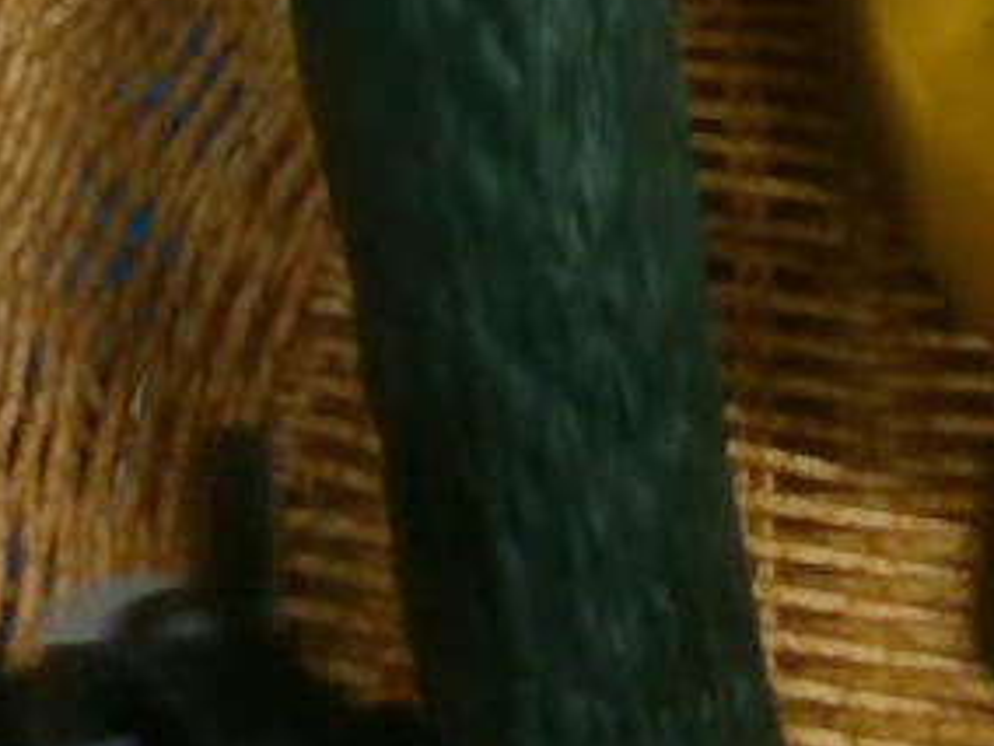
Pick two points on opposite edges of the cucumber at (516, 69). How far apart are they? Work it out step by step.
Real span ≈ 3.3 cm
Edge pixels: (308, 100), (672, 47)
Apparent span = √((672 − 308)² + (100 − 47)²) = 368 px
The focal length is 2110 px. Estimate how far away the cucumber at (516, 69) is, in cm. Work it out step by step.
Distance = focal length × real span ÷ apparent span = 2110 × 3.3 ÷ 368 = 18.9 cm
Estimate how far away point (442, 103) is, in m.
0.185
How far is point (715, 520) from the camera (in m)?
0.193
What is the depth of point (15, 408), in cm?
25.6
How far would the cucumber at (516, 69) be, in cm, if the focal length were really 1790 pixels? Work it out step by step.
Distance = focal length × real span ÷ apparent span = 1790 × 3.3 ÷ 368 = 16.1 cm
